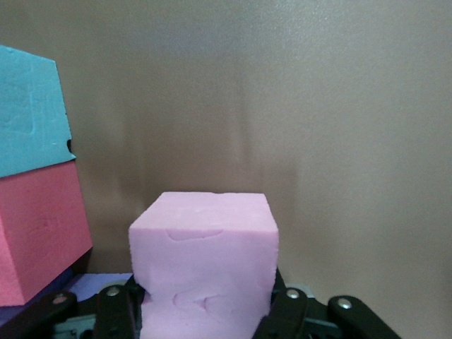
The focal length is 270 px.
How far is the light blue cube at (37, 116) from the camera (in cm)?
14.7
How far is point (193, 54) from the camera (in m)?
0.154
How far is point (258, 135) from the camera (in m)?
0.162
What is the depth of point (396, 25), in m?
0.147
